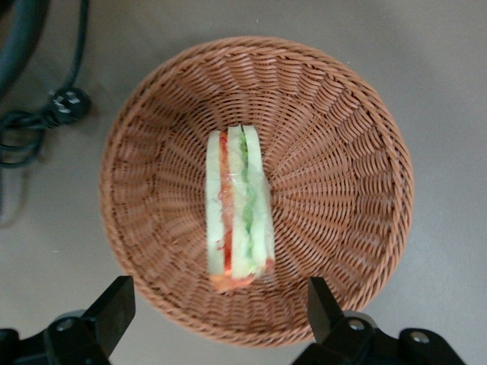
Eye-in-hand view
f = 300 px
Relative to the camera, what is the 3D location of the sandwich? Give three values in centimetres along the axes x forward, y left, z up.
(24.6, 0.6, -1.9)

